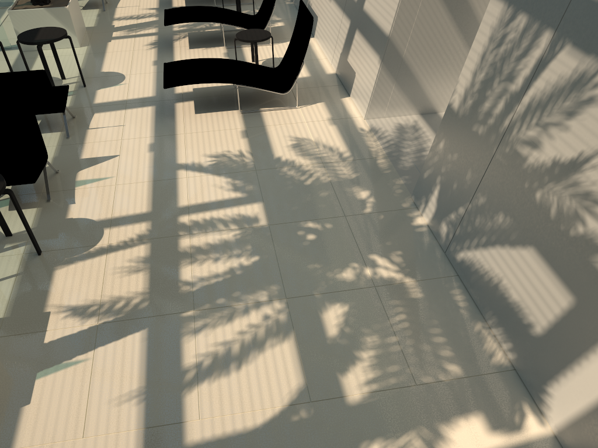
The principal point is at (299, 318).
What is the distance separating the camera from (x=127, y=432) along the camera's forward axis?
3.63 metres

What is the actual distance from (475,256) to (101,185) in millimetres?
4236

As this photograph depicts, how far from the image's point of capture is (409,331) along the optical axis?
14.0 feet

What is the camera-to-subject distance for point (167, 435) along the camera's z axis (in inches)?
142

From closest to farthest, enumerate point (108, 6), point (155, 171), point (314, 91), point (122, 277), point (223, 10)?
point (122, 277), point (155, 171), point (314, 91), point (223, 10), point (108, 6)

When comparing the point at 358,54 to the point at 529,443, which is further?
the point at 358,54

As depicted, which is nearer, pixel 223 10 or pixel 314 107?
pixel 314 107

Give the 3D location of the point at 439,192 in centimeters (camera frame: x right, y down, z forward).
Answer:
(140, -126, 508)

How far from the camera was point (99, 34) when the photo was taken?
9.65m

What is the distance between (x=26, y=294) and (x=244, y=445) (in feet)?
8.62

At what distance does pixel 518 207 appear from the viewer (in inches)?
156

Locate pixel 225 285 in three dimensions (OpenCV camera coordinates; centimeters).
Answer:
(-68, -31, 470)

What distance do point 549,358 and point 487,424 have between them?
65 centimetres

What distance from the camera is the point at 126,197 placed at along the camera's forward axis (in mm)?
5742

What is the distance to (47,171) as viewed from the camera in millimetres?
6167

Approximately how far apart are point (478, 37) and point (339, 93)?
11.1 feet

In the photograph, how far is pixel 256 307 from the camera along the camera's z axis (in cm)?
449

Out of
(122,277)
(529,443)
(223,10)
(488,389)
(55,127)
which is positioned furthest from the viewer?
(223,10)

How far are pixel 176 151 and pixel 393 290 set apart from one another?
3.56 metres

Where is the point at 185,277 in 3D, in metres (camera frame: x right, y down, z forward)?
(-1.06, -0.38, 4.77)

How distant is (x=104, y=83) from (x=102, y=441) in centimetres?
661

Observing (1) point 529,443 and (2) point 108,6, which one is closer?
(1) point 529,443

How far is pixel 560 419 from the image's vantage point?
351 cm
